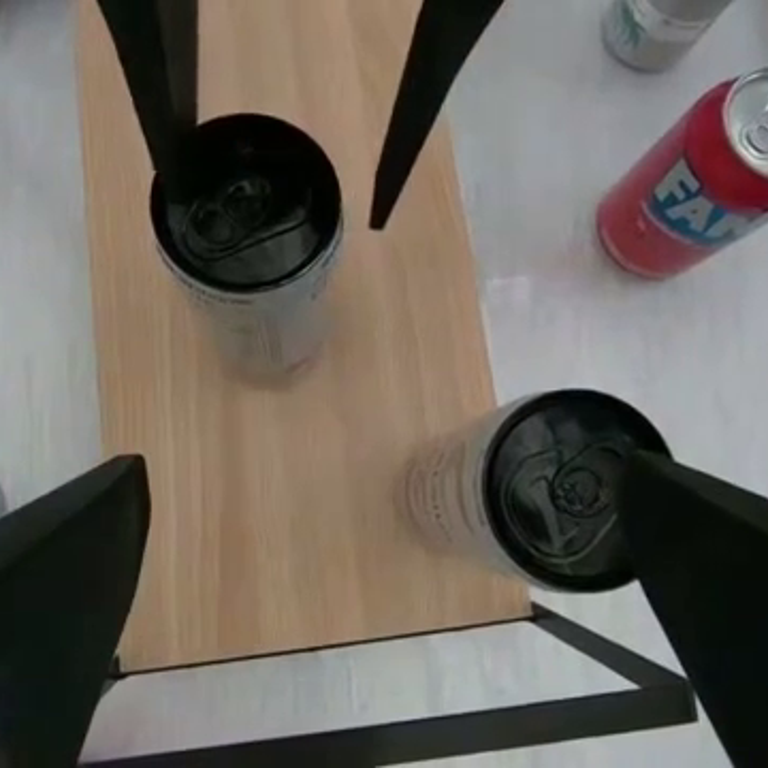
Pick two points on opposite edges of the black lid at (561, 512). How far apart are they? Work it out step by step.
Physical size ~ 5.3 cm
Edge pixels: (542, 581), (594, 394)
Size in pixels = sqrt((594 - 542)**2 + (581 - 394)**2) = 194 px
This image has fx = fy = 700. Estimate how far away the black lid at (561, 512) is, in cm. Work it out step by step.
Distance = focal length * physical size / size in pixels = 700 * 5.3 / 194 = 19.1 cm
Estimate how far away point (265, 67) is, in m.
0.375
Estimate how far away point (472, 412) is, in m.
0.346
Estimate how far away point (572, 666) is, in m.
0.372
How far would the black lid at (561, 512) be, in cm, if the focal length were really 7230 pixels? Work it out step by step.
Distance = focal length * physical size / size in pixels = 7230 * 5.3 / 194 = 197.5 cm
